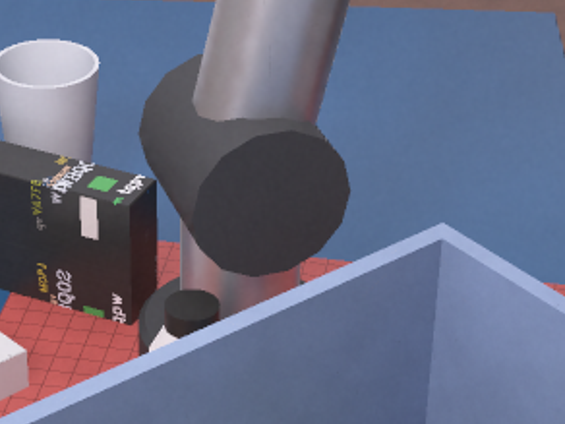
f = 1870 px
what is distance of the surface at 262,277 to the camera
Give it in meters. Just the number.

1.06

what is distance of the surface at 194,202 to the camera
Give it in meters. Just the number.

1.00

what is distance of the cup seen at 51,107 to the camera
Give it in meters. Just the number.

1.20

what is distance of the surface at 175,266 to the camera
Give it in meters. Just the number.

1.22

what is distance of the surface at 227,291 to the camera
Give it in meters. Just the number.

1.06

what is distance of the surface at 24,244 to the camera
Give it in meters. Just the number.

1.16

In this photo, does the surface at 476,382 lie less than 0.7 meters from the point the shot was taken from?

no

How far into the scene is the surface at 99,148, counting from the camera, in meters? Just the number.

1.35

